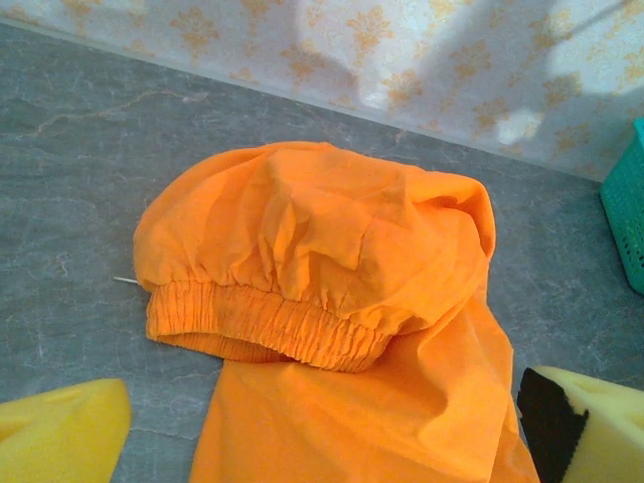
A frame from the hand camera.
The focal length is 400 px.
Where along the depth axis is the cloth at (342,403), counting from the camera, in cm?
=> 26.4 centimeters
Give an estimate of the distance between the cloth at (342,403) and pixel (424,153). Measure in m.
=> 0.380 meters
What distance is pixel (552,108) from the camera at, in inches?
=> 22.4 inches
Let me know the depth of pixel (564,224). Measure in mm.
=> 533 millimeters
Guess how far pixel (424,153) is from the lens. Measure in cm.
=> 53.9 centimeters
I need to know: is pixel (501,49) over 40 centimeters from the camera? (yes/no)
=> Yes
